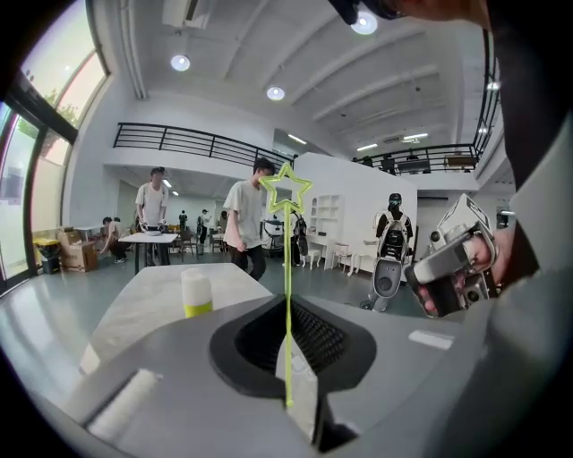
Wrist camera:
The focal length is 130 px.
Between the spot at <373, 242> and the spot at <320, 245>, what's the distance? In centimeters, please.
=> Roughly 149.1 cm in a straight line.
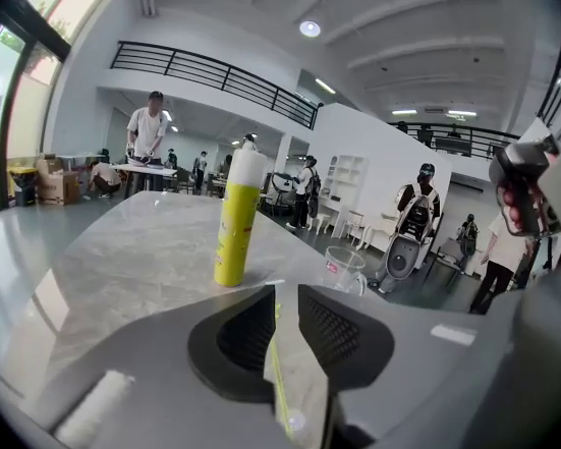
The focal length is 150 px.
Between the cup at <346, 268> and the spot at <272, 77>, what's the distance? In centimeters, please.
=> Roughly 534.1 cm in a straight line.
